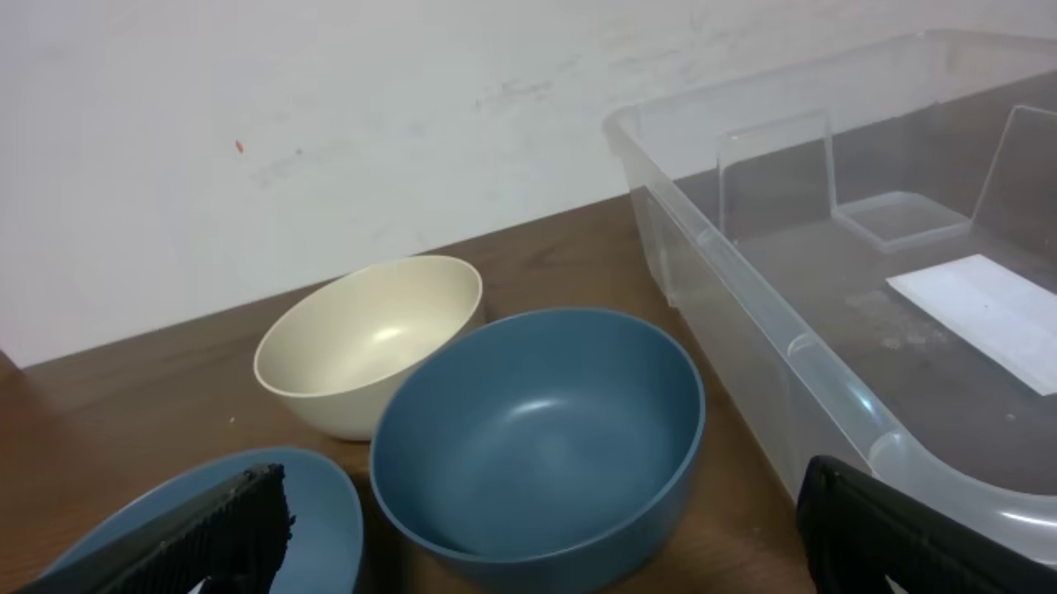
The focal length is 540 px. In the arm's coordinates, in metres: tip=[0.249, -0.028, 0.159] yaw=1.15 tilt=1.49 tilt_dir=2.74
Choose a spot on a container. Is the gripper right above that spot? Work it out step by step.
Container: at (777, 337)
Going straight down, the gripper lands: below the picture
Error right in the picture ≈ 0.074 m
Error up in the picture ≈ 0.076 m
Picture right, in the arm's axes = (cos(yaw), sin(yaw)) = (cos(1.15), sin(1.15)) = (0.408, 0.913)
Picture up, in the arm's axes = (-sin(yaw), cos(yaw)) = (-0.913, 0.408)
Move = error right × picture right + error up × picture up = 0.074 × (0.408, 0.913) + 0.076 × (-0.913, 0.408) = (-0.039, 0.099) m
New position = tip + move = (0.249, -0.028) + (-0.039, 0.099) = (0.210, 0.071) m
Length of the move = √((-0.039)² + 0.099²) = 0.106 m
Lined up (within 0.02 m)? 0.106 ≥ 0.02, so no
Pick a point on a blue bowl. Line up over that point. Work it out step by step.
Blue bowl: at (535, 438)
Going straight down, the gripper lands: below the picture
Error right in the picture ≈ -0.032 m
Error up in the picture ≈ 0.177 m
Picture right, in the arm's axes = (cos(yaw), sin(yaw)) = (cos(1.15), sin(1.15)) = (0.408, 0.913)
Picture up, in the arm's axes = (-sin(yaw), cos(yaw)) = (-0.913, 0.408)
Move = error right × picture right + error up × picture up = -0.032 × (0.408, 0.913) + 0.177 × (-0.913, 0.408) = (-0.175, 0.043) m
New position = tip + move = (0.249, -0.028) + (-0.175, 0.043) = (0.074, 0.015) m
Length of the move = √((-0.175)² + 0.043²) = 0.180 m
Lined up before moving (within 0.02 m)? 0.180 ≥ 0.02, so no
